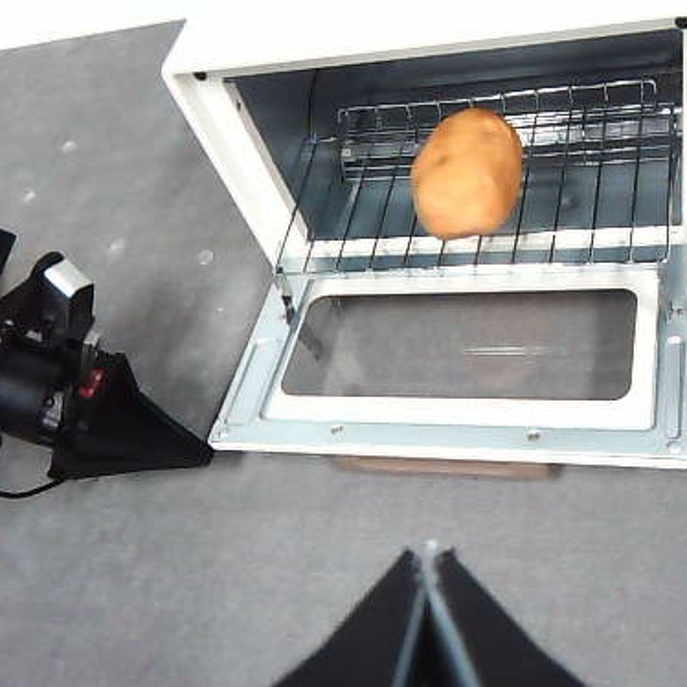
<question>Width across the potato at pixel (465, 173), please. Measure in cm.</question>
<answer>Best guess: 6.5 cm.</answer>
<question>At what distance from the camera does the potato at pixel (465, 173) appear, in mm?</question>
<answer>480 mm, roughly.</answer>
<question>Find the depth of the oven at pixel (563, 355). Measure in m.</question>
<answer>The depth is 0.553 m.</answer>
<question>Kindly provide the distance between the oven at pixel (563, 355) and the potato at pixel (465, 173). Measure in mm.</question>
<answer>I'd say 142 mm.</answer>
